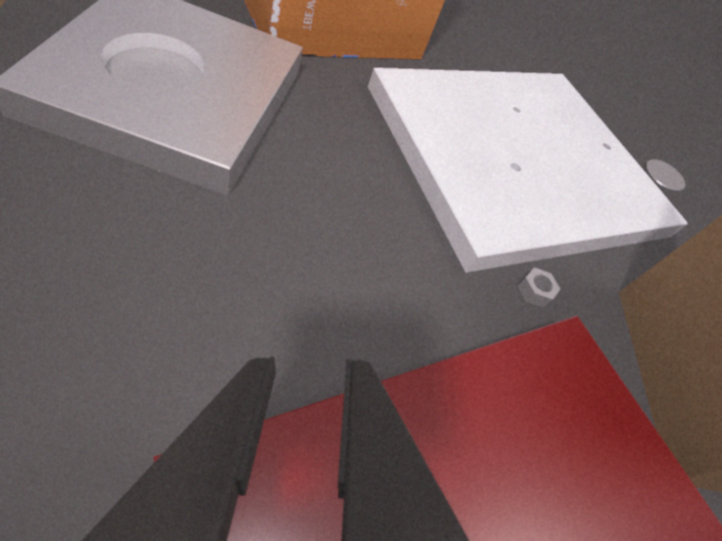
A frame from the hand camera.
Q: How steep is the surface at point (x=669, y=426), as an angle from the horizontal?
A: about 90 deg
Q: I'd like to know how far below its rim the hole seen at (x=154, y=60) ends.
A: about 0.6 centimetres
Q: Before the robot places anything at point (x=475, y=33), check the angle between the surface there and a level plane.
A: about 0 deg
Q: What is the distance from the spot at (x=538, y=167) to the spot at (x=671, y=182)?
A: about 9.8 centimetres
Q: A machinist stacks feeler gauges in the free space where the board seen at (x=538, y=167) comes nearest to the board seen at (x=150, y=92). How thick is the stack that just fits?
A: about 3.5 centimetres
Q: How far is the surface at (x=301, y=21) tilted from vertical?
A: about 0 deg
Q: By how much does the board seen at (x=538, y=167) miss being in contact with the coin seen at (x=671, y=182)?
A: about 1.9 centimetres
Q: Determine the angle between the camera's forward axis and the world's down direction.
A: about 38 deg
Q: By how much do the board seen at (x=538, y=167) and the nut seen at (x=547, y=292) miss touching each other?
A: about 0.7 centimetres
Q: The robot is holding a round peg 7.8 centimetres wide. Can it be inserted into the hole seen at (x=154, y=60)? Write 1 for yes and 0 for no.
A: 0
